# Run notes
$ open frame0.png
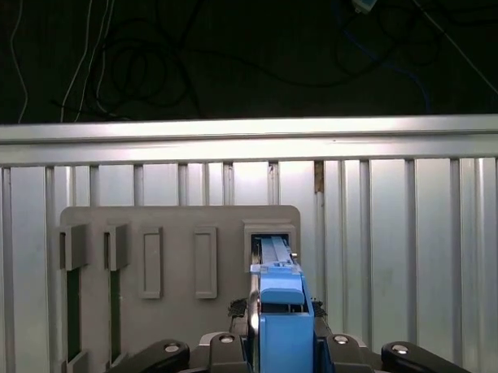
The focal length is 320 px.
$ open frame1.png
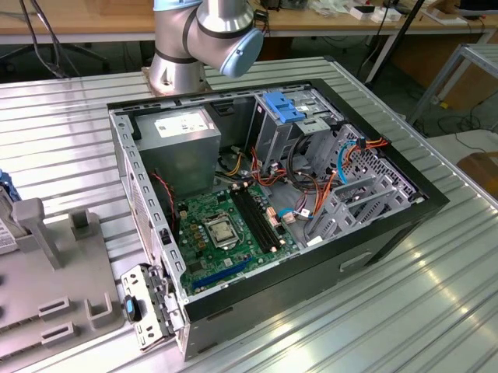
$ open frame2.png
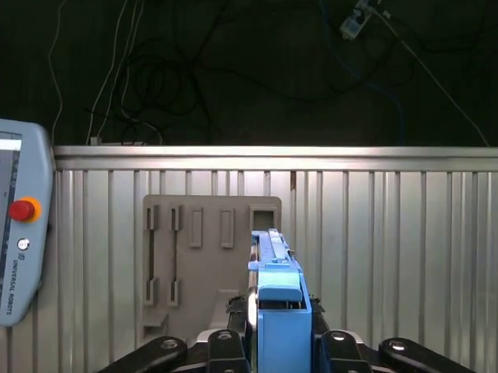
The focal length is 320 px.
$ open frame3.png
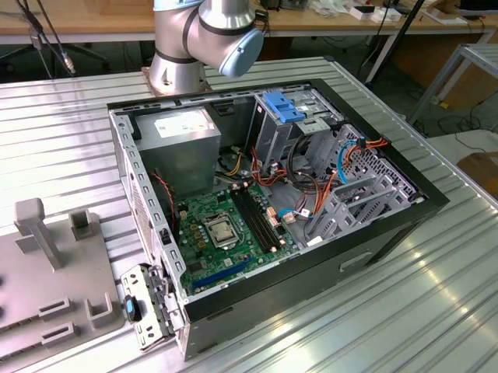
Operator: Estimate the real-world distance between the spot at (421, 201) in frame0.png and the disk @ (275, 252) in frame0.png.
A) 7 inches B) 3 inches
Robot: A)
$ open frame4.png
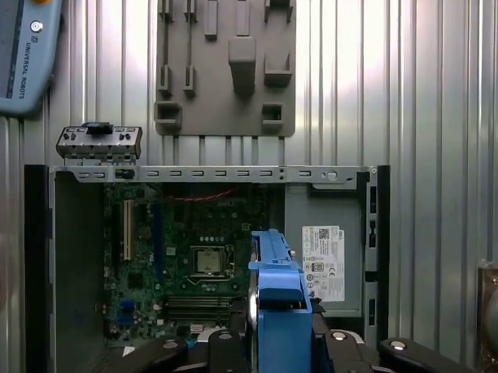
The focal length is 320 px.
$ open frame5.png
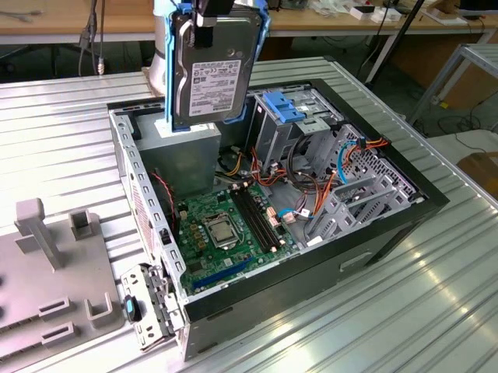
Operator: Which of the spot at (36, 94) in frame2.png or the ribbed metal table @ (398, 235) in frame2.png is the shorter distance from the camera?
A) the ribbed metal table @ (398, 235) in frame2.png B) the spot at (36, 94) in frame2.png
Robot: A)
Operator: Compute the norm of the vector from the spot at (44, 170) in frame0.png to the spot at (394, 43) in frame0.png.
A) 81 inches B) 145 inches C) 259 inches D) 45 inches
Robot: D)
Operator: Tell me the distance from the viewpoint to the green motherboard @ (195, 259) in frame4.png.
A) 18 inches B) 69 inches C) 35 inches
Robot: A)
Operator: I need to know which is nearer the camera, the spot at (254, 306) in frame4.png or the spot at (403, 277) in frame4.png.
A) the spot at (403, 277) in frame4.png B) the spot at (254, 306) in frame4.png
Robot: B)
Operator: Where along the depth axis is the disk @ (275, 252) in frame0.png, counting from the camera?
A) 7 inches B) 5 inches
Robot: A)
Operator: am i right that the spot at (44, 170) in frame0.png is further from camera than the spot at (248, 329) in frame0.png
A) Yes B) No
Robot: A)
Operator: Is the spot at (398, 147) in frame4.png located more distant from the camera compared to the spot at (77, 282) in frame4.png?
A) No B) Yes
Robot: B)
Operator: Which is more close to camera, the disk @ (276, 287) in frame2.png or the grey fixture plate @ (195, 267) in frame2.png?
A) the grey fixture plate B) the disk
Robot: B)
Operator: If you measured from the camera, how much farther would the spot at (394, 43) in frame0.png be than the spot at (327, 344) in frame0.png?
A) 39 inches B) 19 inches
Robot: A)
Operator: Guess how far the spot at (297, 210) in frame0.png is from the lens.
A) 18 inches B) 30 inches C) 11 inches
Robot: C)
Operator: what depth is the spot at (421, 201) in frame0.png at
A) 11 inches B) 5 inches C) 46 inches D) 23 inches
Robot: A)
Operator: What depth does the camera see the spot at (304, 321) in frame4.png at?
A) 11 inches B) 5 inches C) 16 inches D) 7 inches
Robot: B)
